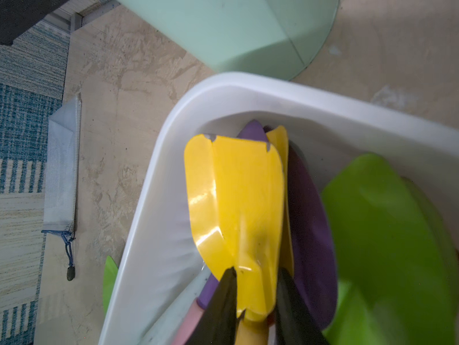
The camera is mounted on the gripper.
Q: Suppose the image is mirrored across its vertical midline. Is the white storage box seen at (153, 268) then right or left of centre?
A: right
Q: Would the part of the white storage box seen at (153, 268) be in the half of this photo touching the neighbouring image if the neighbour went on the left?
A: yes
